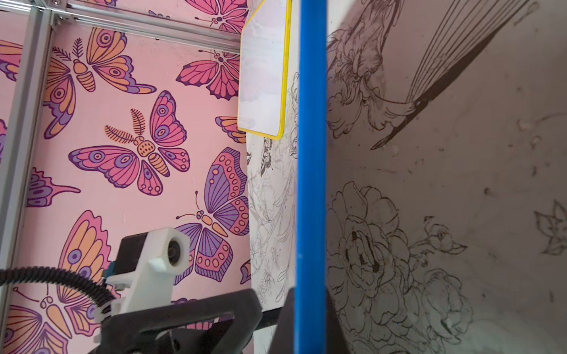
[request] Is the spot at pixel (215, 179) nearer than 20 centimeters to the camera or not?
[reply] no
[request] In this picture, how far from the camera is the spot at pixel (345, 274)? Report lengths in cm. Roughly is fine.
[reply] 22 centimeters
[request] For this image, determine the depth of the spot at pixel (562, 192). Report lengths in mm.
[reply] 88 millimeters
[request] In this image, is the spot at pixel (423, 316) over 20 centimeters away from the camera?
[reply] no
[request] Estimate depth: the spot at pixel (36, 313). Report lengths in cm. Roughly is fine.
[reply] 49 centimeters
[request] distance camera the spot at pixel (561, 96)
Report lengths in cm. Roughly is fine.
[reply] 9 centimeters
